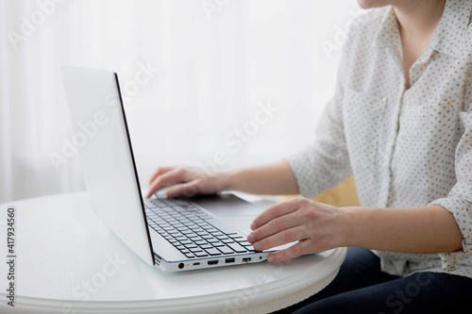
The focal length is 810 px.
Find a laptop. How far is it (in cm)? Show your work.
Location: (126, 200)
Endpoints: (61, 68), (220, 266)
Apparent size = √((220 − 61)² + (266 − 68)²) = 254 px
Real size ≈ 32.5 cm
Depth = focal length × real size / apparent size = 810 × 32.5 / 254 = 103.6 cm
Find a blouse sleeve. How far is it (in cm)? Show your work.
Location: (324, 153)
Endpoints: (310, 196), (338, 75)
Apparent size = √((338 − 310)² + (196 − 75)²) = 124 px
Real size ≈ 22.3 cm
Depth = focal length × real size / apparent size = 810 × 22.3 / 124 = 145.7 cm
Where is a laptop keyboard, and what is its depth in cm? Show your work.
Location: (192, 229)
Endpoints: (144, 206), (253, 251)
Apparent size = √((253 − 144)² + (251 − 206)²) = 118 px
Real size ≈ 15.7 cm
Depth = focal length × real size / apparent size = 810 × 15.7 / 118 = 107.8 cm
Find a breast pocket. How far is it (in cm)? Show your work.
Location: (362, 128)
Endpoints: (362, 93), (362, 173)
Apparent size = 173 − 93 = 80 px
Real size ≈ 13.4 cm
Depth = focal length × real size / apparent size = 810 × 13.4 / 80 = 135.7 cm
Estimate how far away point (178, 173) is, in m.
1.332
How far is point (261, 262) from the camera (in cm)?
101.0
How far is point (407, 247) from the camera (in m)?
1.105
